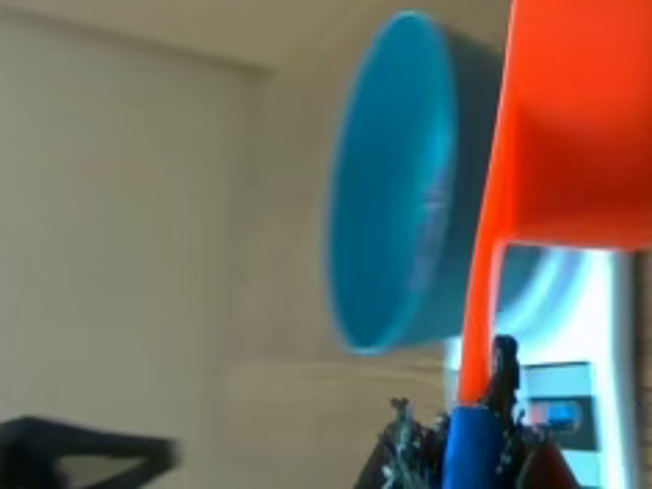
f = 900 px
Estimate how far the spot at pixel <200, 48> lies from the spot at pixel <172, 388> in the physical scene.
Best guess: 44 centimetres.
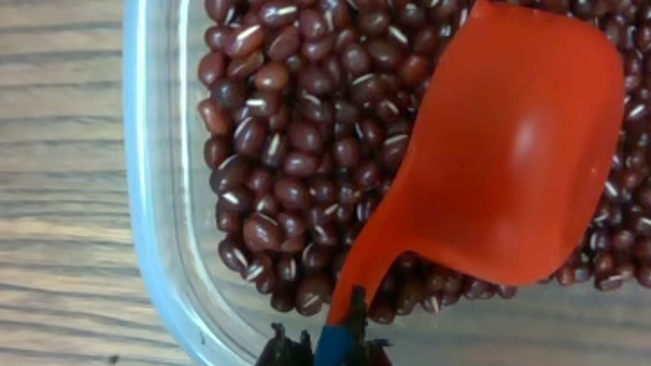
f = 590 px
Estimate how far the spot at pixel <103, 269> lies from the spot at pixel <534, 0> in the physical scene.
Best guess: 15 centimetres.
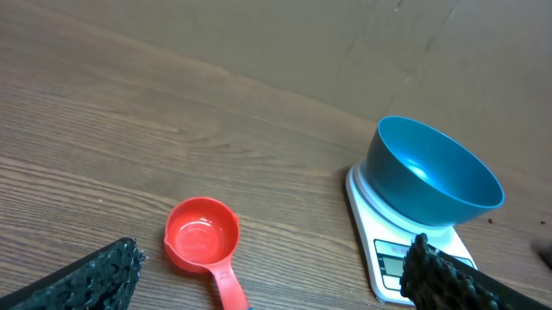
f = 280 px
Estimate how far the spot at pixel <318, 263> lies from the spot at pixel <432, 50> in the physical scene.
Best guess: 50 centimetres.
